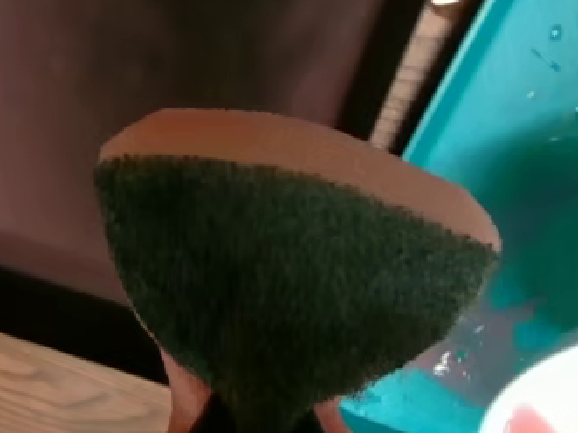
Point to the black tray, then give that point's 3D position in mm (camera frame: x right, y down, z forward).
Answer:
(166, 46), at (-53, -73, 242)

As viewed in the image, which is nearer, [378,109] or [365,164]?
[365,164]

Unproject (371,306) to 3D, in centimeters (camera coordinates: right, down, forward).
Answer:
(1.1, 1.3, 8.0)

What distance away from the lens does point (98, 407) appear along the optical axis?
0.323m

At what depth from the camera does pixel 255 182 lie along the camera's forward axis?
0.076 meters

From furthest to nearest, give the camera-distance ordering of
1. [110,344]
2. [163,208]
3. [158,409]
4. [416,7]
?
[158,409], [110,344], [416,7], [163,208]

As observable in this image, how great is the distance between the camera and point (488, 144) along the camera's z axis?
0.840 feet

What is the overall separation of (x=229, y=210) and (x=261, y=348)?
2.0 centimetres

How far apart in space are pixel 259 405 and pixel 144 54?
0.199m

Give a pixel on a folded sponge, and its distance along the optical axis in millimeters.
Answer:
[289,281], 78 millimeters

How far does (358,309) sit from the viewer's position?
3.15 inches

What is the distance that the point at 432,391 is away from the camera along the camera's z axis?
0.308 meters

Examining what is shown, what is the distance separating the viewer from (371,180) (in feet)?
0.264

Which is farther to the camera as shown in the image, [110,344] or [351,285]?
[110,344]

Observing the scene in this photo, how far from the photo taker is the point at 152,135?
0.268 ft

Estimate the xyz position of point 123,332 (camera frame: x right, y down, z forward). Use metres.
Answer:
(-0.085, 0.059, 0.283)

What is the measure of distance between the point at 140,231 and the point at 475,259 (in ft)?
0.156

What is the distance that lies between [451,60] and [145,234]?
0.192 m

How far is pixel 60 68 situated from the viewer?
247mm
